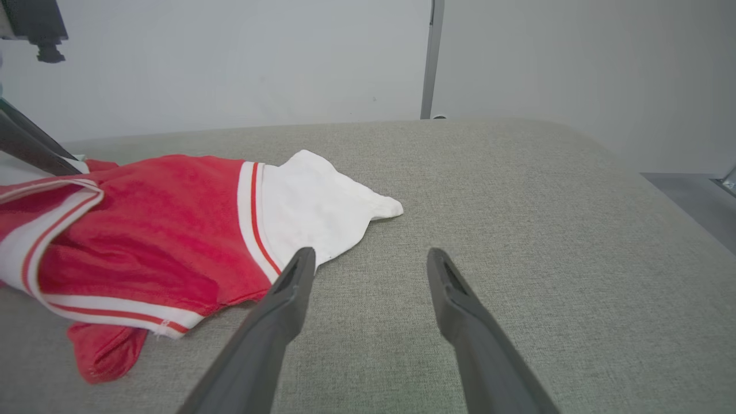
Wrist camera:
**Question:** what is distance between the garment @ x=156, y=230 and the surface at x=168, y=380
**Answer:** 9.0 centimeters

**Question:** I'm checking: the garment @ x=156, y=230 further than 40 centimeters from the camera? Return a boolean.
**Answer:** False

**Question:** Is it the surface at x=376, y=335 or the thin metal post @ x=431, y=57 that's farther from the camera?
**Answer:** My answer is the thin metal post @ x=431, y=57.

